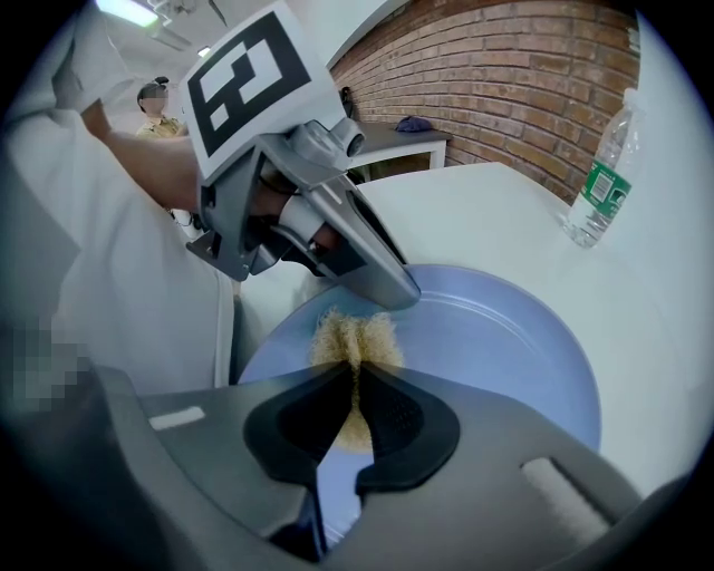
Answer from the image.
**What is the distance between the camera and the yellow sponge at <355, 338>? A rough figure will do. Say it as you would aloud.**
Eleven centimetres

